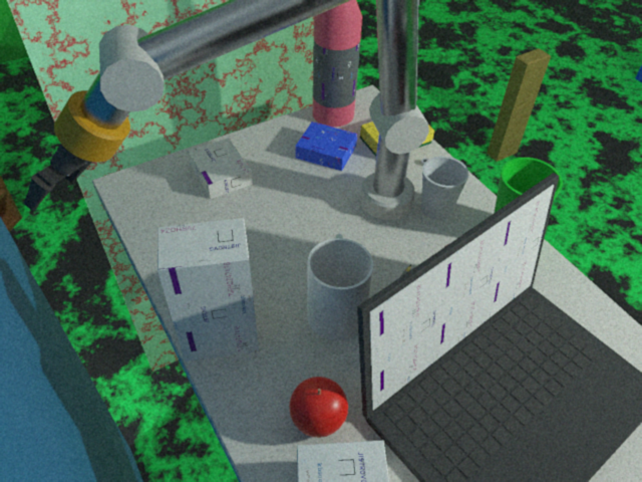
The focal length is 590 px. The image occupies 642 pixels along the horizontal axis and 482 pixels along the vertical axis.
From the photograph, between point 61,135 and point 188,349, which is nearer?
point 61,135

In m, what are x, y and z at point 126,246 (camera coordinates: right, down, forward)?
(-0.279, 0.008, 0.847)

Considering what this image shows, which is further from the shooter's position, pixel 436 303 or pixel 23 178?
pixel 23 178

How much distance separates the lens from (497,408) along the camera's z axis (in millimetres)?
681

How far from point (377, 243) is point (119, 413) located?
44.66 inches

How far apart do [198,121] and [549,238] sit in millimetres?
1432

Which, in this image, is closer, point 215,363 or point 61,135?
point 61,135

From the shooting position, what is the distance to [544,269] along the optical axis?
83.6 cm

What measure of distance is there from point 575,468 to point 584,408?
76 millimetres

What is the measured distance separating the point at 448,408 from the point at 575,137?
216.6cm

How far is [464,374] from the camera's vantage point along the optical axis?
0.71m

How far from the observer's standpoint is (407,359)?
0.66 m

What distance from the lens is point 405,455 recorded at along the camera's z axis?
64.3 centimetres

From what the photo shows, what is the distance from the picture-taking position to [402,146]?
790 millimetres

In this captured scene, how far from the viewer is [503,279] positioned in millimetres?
722

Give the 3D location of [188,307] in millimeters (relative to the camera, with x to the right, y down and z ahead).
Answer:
(-146, 73, 645)

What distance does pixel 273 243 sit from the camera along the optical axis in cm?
85.7
